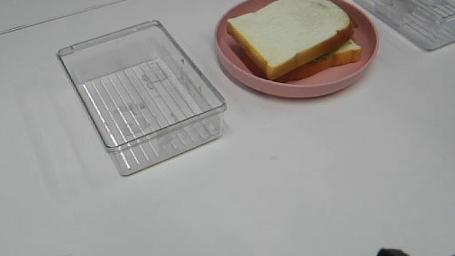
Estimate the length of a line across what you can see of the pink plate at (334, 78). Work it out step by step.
True span ≈ 20.4 cm
Edges: (216, 44), (377, 44)
Span in pixels = 377 - 216 = 161 px
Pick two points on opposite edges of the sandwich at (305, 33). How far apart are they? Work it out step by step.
True span ≈ 13.8 cm
Edges: (245, 53), (350, 19)
Span in pixels = √((350 - 245)² + (53 - 19)²) = 110 px
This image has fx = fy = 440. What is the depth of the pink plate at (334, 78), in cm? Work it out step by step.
Distance from the camera = focal length · true span / span in pixels = 440 · 20.4 / 161 = 55.8 cm
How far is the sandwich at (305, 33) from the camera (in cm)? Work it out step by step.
Distance from the camera = focal length · true span / span in pixels = 440 · 13.8 / 110 = 55.2 cm
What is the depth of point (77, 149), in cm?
49.3
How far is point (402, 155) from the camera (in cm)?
47.5
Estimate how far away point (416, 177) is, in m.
0.456
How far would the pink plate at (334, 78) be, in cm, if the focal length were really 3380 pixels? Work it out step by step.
Distance from the camera = focal length · true span / span in pixels = 3380 · 20.4 / 161 = 428.3 cm
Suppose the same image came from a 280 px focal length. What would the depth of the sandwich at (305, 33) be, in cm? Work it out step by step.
Distance from the camera = focal length · true span / span in pixels = 280 · 13.8 / 110 = 35.1 cm
